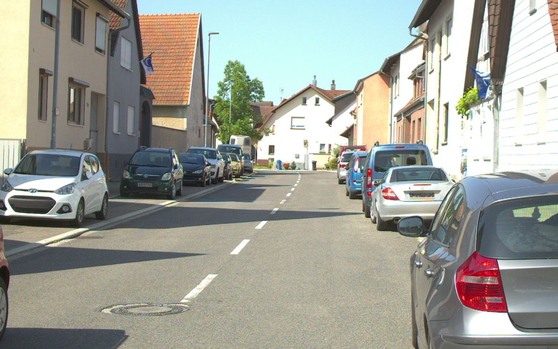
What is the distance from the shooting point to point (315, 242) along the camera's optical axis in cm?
2014

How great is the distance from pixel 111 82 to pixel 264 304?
3432 cm

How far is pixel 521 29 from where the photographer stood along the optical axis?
25.4m

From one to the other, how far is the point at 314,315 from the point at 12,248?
3.09 metres

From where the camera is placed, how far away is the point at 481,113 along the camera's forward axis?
32625mm

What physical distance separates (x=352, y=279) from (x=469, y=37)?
24.1 meters

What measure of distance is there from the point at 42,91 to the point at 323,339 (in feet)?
85.4

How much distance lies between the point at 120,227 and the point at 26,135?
36.3ft

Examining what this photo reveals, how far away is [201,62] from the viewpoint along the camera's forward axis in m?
77.6

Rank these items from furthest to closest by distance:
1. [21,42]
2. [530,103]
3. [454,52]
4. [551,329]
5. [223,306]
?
[454,52], [21,42], [530,103], [223,306], [551,329]

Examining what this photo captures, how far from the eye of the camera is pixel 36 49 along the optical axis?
111 ft

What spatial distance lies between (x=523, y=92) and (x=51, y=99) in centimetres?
1679

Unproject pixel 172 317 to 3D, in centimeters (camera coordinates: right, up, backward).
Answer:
(-102, -136, -1099)

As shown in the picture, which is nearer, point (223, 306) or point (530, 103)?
point (223, 306)

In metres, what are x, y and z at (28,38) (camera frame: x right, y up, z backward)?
(-7.39, 3.97, -33.89)

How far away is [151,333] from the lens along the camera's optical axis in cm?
1001

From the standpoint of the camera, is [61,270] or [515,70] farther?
[515,70]

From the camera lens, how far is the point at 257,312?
11231 millimetres

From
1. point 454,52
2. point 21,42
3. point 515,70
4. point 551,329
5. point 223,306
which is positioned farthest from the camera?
point 454,52

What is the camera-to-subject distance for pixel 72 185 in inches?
897

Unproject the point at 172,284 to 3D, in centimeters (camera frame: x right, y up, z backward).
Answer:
(-126, -128, -1351)

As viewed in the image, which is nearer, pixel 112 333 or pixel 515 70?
pixel 112 333

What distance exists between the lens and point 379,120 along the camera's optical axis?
77.0 m
